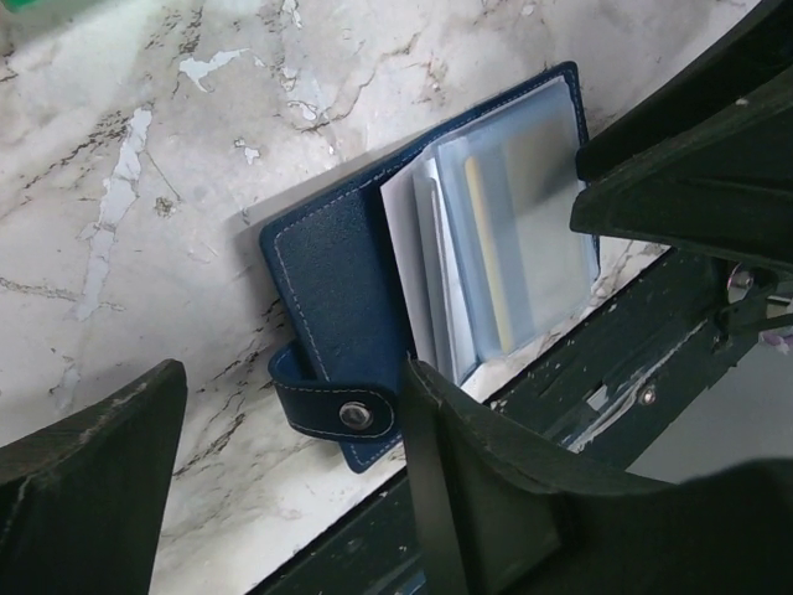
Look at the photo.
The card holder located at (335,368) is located 0.033 meters from the end effector's fingertips.
